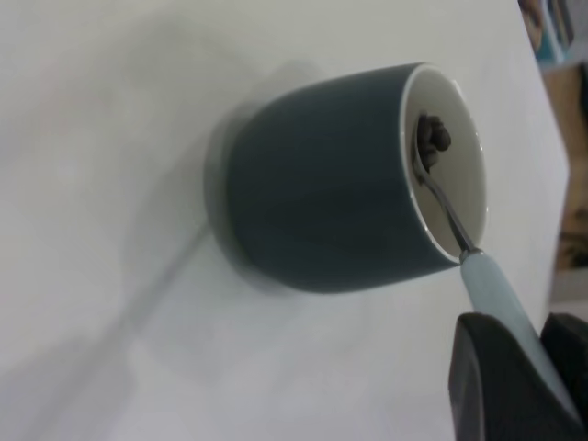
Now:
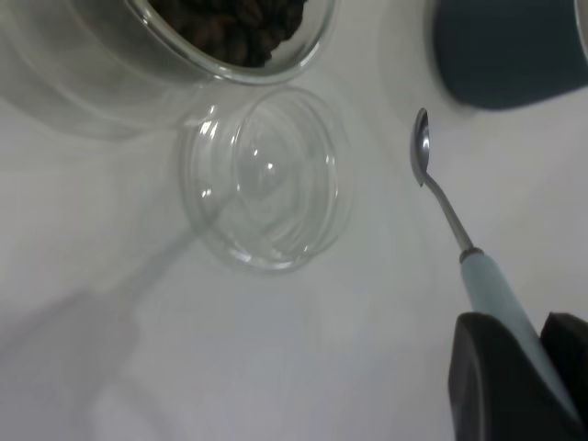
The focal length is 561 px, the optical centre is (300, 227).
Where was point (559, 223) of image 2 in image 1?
[443, 326]
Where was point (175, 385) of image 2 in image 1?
out of view
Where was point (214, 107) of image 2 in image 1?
out of view
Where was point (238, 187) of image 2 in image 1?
out of view
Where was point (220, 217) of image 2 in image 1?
out of view
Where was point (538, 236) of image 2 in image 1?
[421, 363]
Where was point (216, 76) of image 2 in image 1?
out of view
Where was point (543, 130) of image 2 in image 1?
hidden
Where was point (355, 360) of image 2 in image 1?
out of view
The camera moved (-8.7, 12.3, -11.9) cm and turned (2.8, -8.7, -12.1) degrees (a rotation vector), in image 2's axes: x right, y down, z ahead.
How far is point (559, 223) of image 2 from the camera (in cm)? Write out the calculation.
Same point in image 1: (443, 326)
Lens distortion: small
Corrected for the turn = (443, 326) rotated by (-2.8, 8.7, 12.1) degrees = (511, 399)
Parallax in y = 399 - 223 = 176 px
Pixels from centre = 399 - 227 = 172 px
Depth = (focal length * move down - pixels from centre * move ahead) / parallax = (561 * 12.3 - 172 * (-11.9)) / 176 = (6900.3 - (-2046.8)) / 176 = 8947.1 / 176 = 50.8 cm
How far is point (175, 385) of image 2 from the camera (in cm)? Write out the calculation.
Same point in image 1: out of view, so can't triangulate
Estimated depth ~ 23.1 cm
